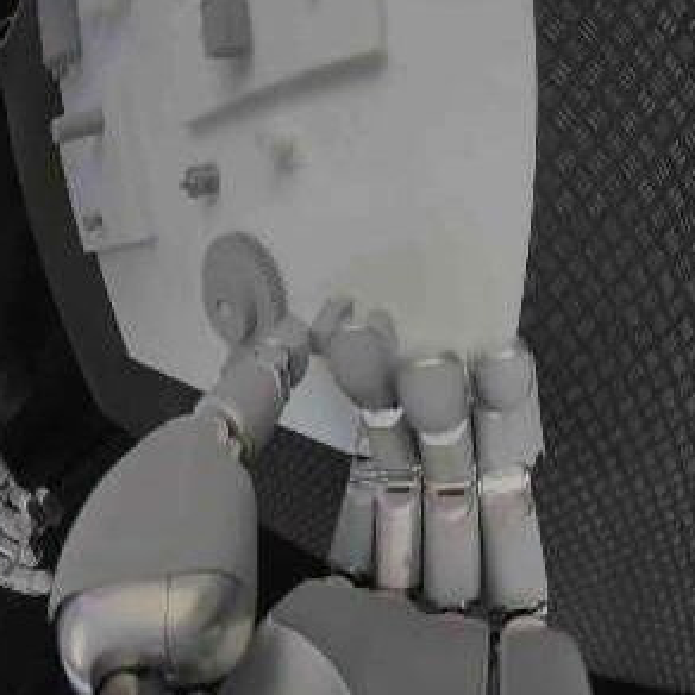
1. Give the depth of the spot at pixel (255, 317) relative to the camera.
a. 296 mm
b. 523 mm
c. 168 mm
c.
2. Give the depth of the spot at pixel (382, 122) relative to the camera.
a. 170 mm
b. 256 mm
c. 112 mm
c.
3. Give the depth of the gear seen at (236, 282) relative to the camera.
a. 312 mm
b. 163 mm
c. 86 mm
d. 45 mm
b.
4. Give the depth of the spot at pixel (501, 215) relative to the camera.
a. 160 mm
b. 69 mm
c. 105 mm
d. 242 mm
c.
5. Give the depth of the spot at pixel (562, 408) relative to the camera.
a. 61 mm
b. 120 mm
b.
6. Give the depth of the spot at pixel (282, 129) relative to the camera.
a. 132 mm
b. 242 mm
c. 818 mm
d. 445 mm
a.
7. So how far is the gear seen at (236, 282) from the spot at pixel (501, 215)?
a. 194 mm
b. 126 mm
b.
